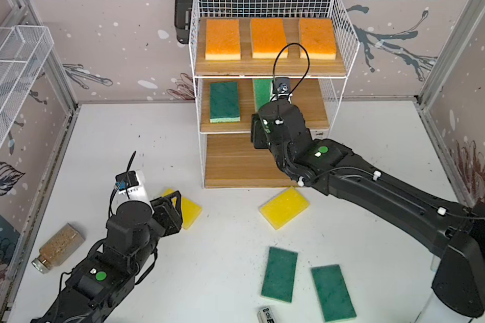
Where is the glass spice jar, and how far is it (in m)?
(65, 242), 0.878 m
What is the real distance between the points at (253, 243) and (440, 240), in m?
0.52
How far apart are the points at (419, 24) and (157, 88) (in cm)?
82.2
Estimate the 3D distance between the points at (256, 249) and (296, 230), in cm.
11.7
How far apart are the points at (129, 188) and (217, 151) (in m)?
0.43
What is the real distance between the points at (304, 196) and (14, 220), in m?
0.77
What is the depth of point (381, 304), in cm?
82.3
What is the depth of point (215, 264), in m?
0.89
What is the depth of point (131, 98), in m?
1.27
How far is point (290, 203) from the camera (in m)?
0.98
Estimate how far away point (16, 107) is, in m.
0.80
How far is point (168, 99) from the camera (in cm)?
128.0
